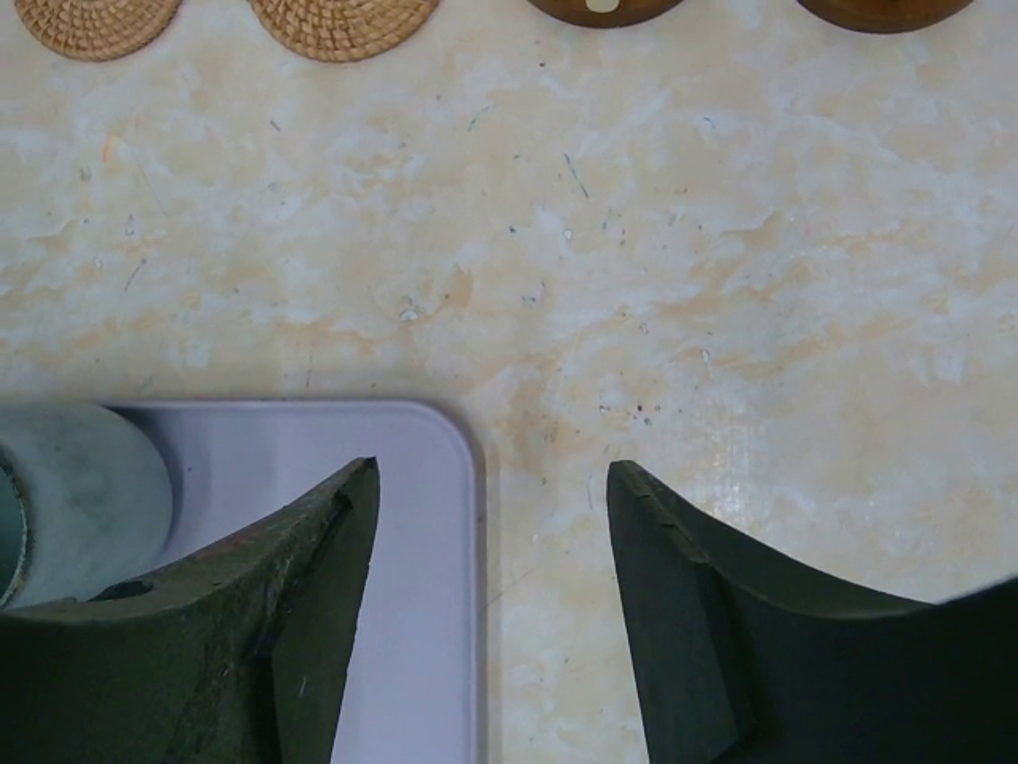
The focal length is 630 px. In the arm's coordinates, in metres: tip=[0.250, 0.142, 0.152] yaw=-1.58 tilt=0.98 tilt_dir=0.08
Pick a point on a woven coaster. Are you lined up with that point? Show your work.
Woven coaster: at (323, 31)
Where the gripper would land if it went straight down: (536, 462)
Error right in the picture ≈ -0.105 m
Error up in the picture ≈ 0.210 m
Picture right, in the arm's axes = (cos(yaw), sin(yaw)) = (cos(-1.58), sin(-1.58)) = (-0.009, -1.000)
Picture up, in the arm's axes = (-sin(yaw), cos(yaw)) = (1.000, -0.009)
Move = error right · picture right + error up · picture up = -0.105 · (-0.009, -1.000) + 0.210 · (1.000, -0.009) = (0.211, 0.103) m
Goal = tip + move = (0.250, 0.142) + (0.211, 0.103) = (0.461, 0.245) m
Length of the move = √(0.211² + 0.103²) = 0.235 m
Lined up (within 0.02 m)? 0.235 ≥ 0.02, so no
